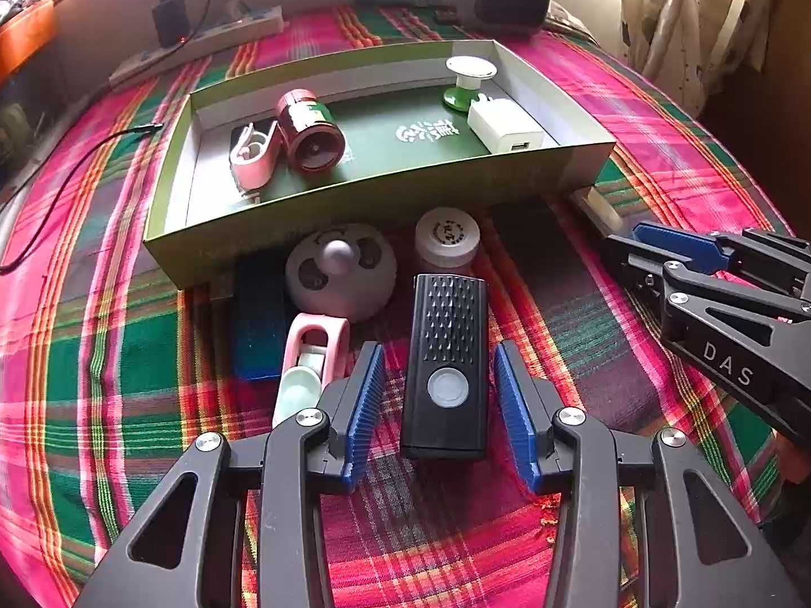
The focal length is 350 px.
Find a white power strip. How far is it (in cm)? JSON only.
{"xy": [212, 38], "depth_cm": 29.8}
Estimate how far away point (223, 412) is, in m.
0.107
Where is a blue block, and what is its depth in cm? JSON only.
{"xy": [259, 318], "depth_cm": 11.8}
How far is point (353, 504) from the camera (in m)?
0.096
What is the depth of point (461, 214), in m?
0.149
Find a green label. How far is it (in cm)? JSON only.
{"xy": [315, 114], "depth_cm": 16.3}
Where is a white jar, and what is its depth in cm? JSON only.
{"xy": [446, 238], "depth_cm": 14.2}
